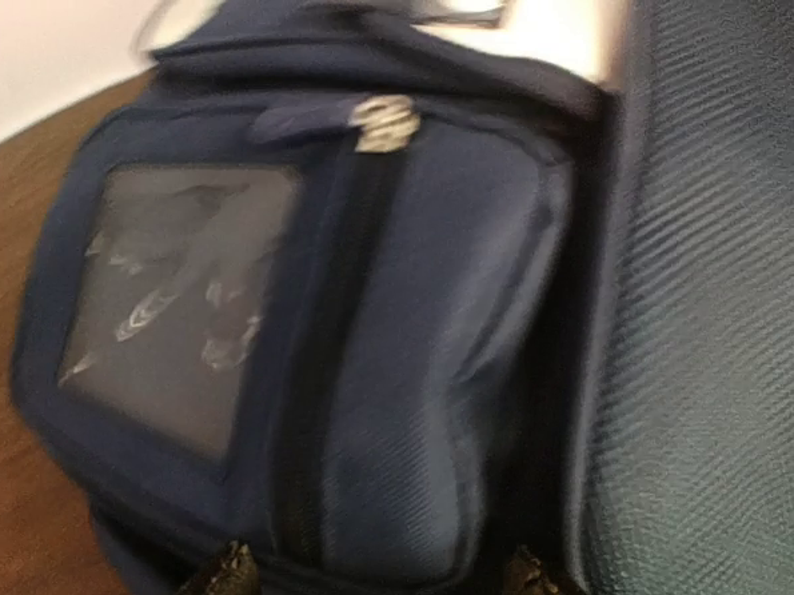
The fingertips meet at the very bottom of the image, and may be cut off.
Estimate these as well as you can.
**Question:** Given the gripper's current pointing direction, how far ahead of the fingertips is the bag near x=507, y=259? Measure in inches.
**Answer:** 0.5 inches

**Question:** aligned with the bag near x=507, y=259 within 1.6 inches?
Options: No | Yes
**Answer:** No

